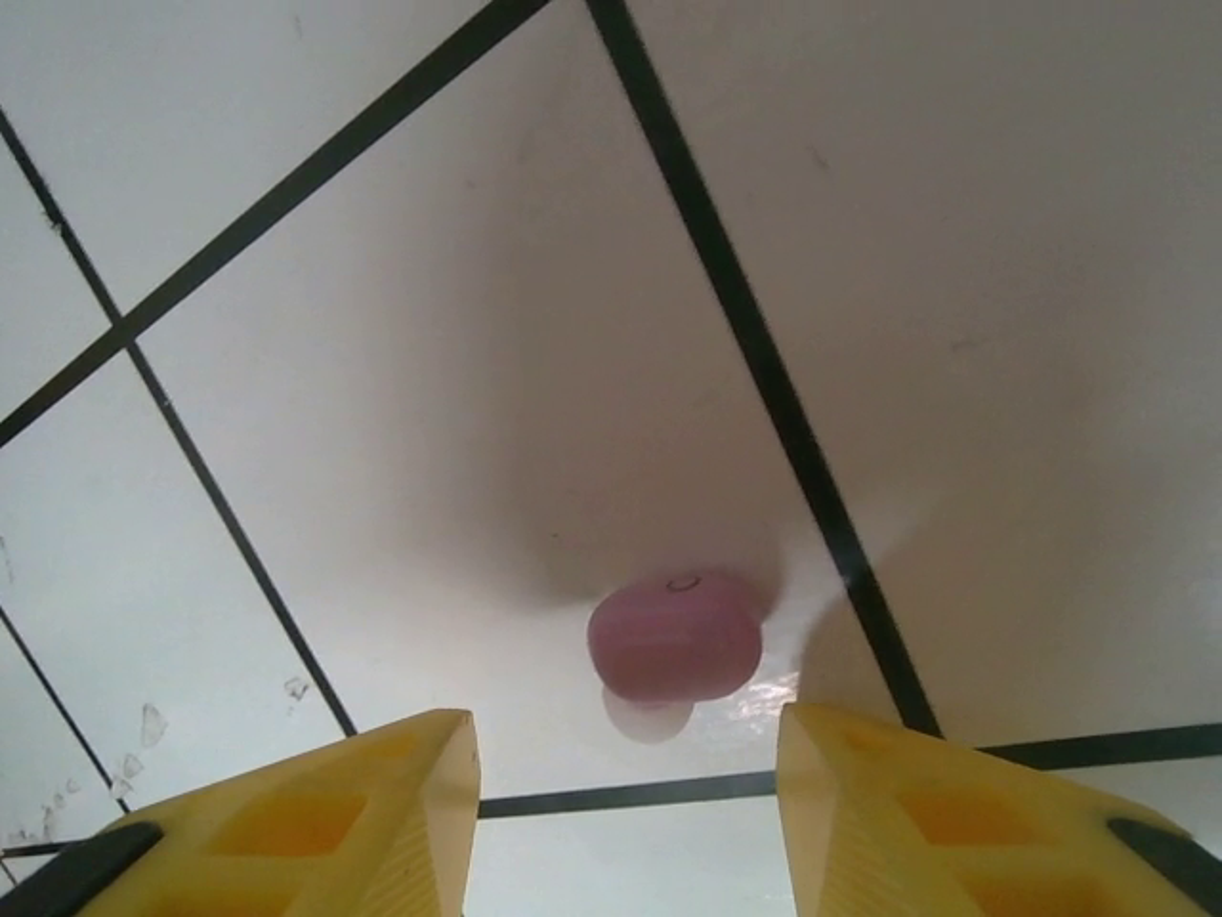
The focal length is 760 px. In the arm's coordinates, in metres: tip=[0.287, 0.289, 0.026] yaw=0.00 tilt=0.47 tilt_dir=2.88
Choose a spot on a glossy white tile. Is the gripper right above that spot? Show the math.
Glossy white tile: pixel (955, 287)
Spot straight below the gripper: (643, 721)
Error right in the image ≈ 0.030 m
Error up in the image ≈ 0.055 m
Image right, in the arm's axes = (cos(yaw), sin(yaw)) = (cos(0.00), sin(0.00)) = (1.000, 0.000)
Image up, in the arm's axes = (-sin(yaw), cos(yaw)) = (0.000, 1.000)
Move = error right * image right + error up * image up = 0.030 * (1.000, 0.000) + 0.055 * (0.000, 1.000) = (0.030, 0.055) m
New position = tip + move = (0.287, 0.289) + (0.030, 0.055) = (0.317, 0.344) m
Distance to move = sqrt(0.030^2 + 0.055^2) = 0.063 m
Lined up (within 0.02 m)? 0.063 >= 0.02, so no
